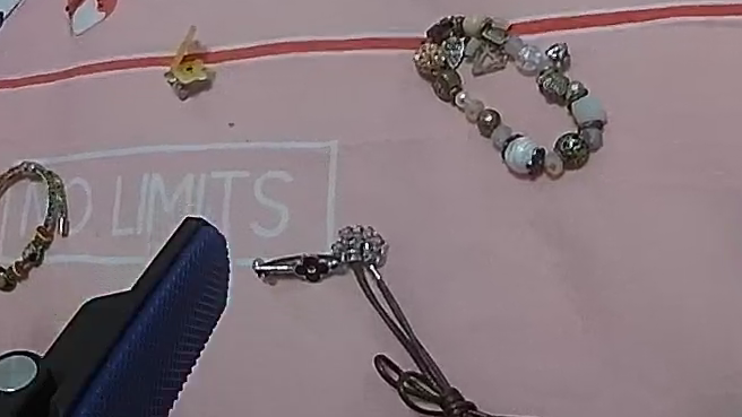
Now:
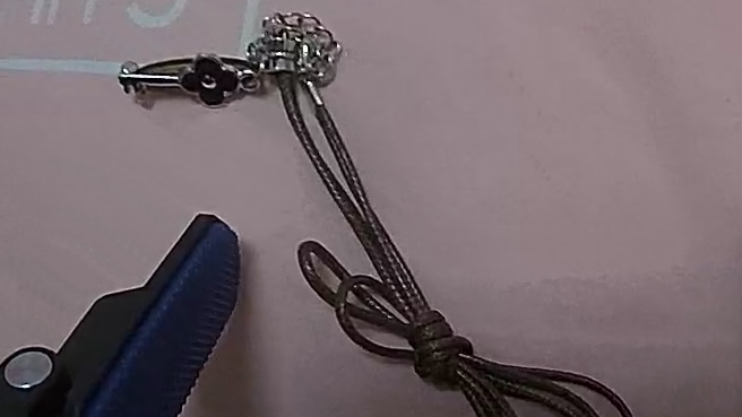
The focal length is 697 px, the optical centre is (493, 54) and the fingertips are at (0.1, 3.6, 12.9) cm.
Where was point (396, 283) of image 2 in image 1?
[430, 374]
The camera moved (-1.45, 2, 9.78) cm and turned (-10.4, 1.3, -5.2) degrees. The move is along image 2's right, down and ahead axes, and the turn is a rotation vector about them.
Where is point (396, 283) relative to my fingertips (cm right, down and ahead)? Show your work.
Match in image 1: (430, 374)
Lens distortion: too large to triangulate
Depth by eye ≈ 11.8 cm
Right of the camera ≈ -1.7 cm
Down from the camera ≈ 4.1 cm
From the fingertips = (right, down, depth) − fingertips = (-1.7, 4.1, 11.8) − (0.1, 3.6, 12.9) = (-1.8, 0.5, -1.1) cm
Between the fingers? yes
